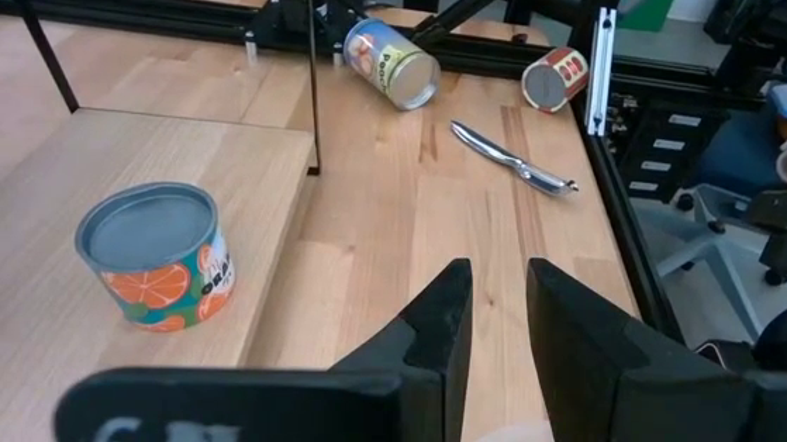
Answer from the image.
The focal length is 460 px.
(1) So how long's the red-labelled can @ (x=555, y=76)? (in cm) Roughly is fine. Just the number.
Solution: 8
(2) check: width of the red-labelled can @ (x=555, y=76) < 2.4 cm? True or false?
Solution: False
